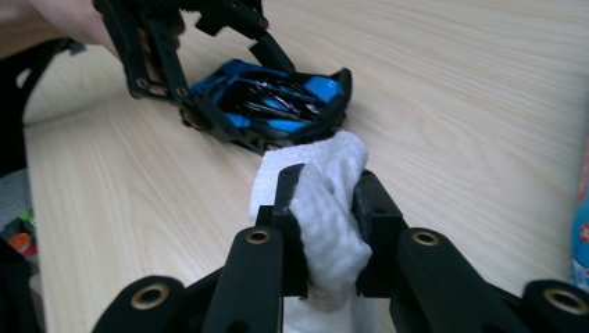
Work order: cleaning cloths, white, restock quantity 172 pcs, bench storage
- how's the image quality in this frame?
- It's usable but a bit soft and grainy, with the main objects still easy to make out.
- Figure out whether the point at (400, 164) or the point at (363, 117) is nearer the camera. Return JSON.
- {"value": "point at (400, 164)"}
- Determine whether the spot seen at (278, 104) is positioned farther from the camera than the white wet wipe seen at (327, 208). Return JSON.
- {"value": true}
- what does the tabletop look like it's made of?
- Light wood or wood-look laminate
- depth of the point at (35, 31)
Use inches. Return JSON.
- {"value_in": 8.9}
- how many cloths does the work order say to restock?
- The work order calls for 172 pcs.
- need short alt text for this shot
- A black gripper holds a crumpled white cloth above a pale table, with a blue and black case behind it.
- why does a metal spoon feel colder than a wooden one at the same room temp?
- Metal conducts heat away from your skin faster than wood does, so it feels colder.
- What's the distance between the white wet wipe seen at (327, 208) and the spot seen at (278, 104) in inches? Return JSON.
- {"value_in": 5.3}
